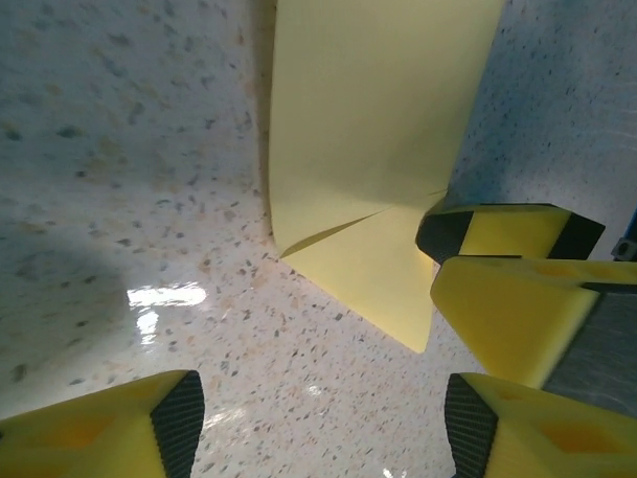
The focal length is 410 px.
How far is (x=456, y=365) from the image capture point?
0.896 ft

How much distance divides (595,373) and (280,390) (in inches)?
4.02

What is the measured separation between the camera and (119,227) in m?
0.092

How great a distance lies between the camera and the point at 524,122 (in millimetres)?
215

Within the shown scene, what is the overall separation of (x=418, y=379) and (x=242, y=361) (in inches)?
5.49

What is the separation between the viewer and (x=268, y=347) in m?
0.140

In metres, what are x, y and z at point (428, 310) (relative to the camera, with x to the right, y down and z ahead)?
(0.058, 0.037, 0.214)

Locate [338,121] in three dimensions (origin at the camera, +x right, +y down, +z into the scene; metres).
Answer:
(0.006, -0.036, 0.126)

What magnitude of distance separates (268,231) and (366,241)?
0.157 ft

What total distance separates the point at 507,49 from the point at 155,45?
156 millimetres

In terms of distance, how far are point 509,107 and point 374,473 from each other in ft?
0.717

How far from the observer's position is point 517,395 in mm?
76

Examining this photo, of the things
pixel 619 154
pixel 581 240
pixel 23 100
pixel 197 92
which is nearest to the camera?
pixel 23 100

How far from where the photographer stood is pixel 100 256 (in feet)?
0.301

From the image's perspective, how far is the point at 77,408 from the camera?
7.1 cm

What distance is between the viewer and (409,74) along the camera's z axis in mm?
141

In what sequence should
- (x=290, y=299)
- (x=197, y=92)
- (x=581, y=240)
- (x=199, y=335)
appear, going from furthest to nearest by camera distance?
(x=581, y=240), (x=290, y=299), (x=199, y=335), (x=197, y=92)

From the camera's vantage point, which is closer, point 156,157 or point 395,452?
point 156,157

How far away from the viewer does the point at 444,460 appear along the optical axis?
33.3 centimetres

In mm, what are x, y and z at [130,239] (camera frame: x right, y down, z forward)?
(-44, 0, 95)

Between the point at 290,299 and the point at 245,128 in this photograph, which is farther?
the point at 290,299

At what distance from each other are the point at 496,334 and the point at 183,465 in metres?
0.081

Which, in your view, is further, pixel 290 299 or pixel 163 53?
pixel 290 299
